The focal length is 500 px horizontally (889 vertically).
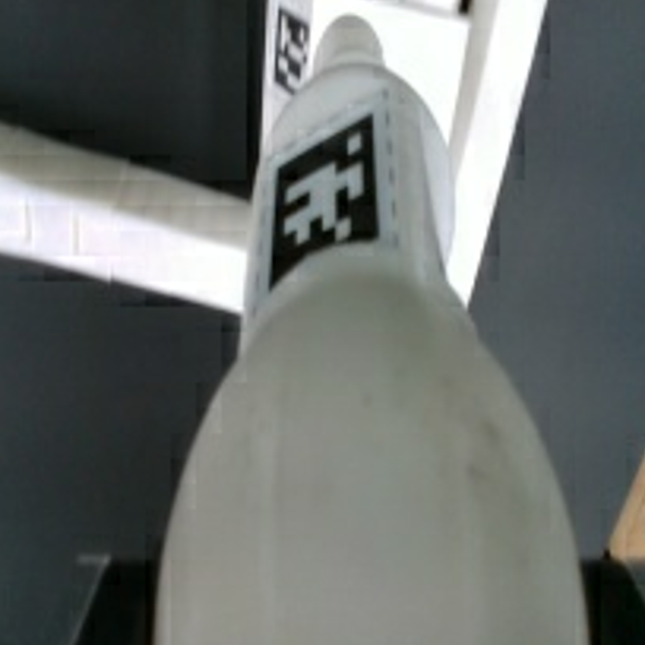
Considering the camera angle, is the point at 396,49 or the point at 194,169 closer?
the point at 396,49

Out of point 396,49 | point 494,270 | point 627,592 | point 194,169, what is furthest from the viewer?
point 494,270

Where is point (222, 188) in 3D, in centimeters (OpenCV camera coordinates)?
(-5.0, -3.8, 25.3)

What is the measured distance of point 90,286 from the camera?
0.868 ft

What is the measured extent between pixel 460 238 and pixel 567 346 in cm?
10.9

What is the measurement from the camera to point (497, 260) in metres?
0.278

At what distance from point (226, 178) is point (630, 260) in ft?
0.746

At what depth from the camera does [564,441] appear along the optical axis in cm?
32.3

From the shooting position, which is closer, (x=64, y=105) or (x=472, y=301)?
(x=64, y=105)

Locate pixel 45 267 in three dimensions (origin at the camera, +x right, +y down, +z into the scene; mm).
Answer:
(-142, -16, 260)

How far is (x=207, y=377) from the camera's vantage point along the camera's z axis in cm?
28.8

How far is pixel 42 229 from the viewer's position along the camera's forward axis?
22.1 cm

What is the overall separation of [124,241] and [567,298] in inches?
9.42

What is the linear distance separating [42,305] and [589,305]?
0.999 ft

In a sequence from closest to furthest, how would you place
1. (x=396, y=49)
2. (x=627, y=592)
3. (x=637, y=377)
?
(x=627, y=592), (x=396, y=49), (x=637, y=377)

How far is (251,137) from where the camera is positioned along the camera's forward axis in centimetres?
24.6

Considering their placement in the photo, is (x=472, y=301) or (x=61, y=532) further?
(x=61, y=532)

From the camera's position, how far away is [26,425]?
0.947 feet

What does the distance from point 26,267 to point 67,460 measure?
2.89 inches

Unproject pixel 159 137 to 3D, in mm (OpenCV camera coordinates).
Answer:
(-79, -50, 243)

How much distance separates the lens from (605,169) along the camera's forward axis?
26.5 centimetres

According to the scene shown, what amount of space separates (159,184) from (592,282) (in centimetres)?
23.9

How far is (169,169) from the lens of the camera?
24.8cm
